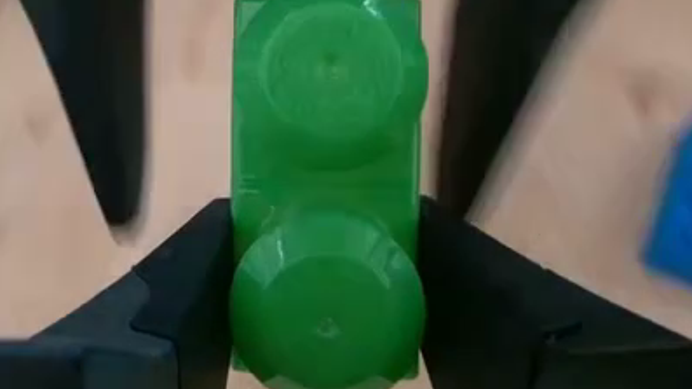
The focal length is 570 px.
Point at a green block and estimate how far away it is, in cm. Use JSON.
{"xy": [328, 49], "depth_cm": 7.9}
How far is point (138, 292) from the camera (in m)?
0.069
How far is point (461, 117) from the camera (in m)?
0.103
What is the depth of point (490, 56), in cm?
9.5
